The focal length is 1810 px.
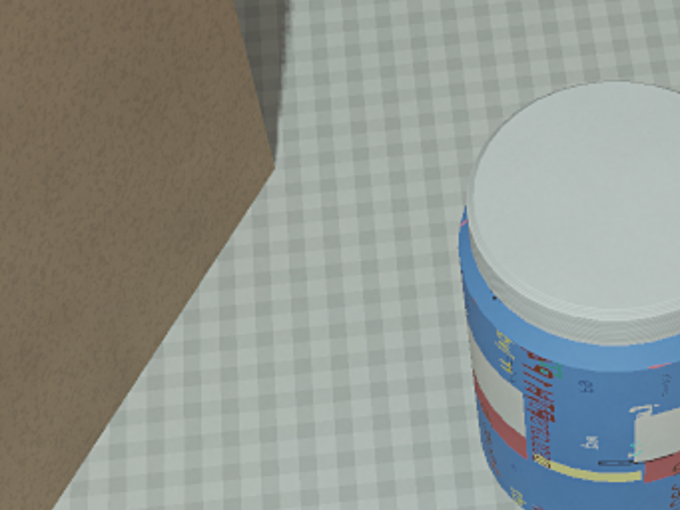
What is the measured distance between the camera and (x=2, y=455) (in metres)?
0.508

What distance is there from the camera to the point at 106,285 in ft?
1.739

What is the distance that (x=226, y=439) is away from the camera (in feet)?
1.810

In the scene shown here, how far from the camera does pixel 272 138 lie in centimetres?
61.7

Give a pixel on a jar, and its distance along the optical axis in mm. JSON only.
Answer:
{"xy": [615, 305], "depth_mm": 422}

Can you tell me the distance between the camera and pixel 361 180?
60.2 cm

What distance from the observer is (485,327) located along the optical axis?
0.453 m
